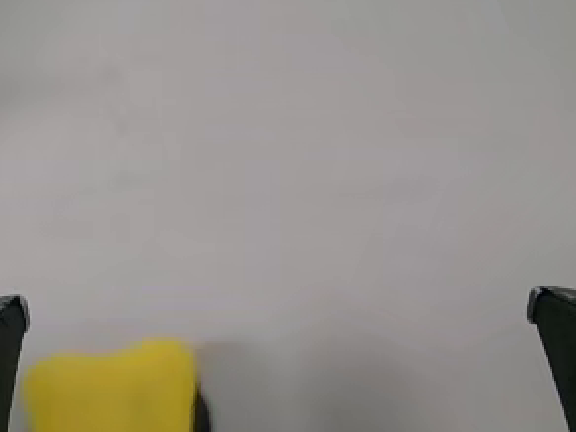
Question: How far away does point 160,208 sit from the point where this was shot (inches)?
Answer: 7.4

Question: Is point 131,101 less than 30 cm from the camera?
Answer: yes

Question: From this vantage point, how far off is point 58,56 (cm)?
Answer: 22.3

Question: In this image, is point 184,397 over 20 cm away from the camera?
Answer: no

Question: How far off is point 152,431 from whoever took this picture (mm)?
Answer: 131

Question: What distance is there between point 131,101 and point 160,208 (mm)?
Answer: 40

